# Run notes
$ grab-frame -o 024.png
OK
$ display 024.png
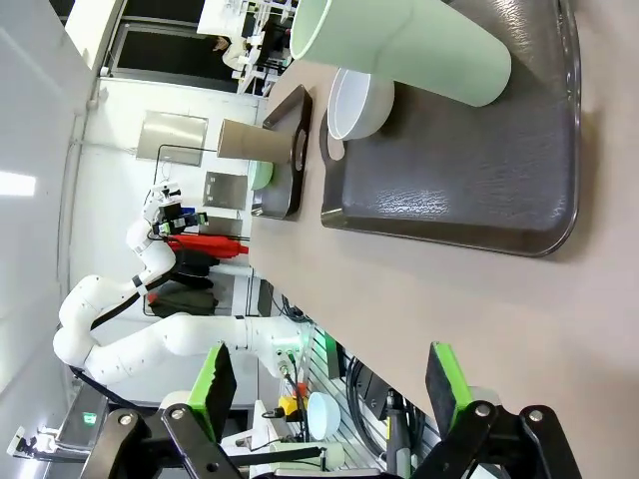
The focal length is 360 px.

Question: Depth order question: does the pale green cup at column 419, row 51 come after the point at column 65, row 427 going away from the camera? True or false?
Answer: false

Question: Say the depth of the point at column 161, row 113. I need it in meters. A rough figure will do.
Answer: ~3.9 m

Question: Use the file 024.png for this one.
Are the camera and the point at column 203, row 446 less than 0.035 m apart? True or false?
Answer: false

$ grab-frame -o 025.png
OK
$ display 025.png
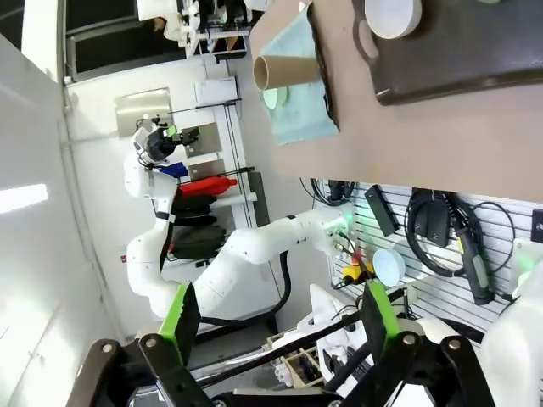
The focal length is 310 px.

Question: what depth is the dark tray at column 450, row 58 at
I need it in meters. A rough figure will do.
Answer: ~0.4 m

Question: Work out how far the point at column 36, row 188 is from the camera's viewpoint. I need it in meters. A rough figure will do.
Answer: ~2.4 m

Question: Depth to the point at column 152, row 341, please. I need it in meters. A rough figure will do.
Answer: ~0.1 m

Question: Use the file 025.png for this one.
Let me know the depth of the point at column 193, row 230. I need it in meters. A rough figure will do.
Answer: ~4.1 m

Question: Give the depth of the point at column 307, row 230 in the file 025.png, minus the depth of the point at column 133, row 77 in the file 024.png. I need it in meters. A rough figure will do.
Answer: -2.7 m

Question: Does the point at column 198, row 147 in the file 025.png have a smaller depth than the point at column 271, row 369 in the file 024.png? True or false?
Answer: false

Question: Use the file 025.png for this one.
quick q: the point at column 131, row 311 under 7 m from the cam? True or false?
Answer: true

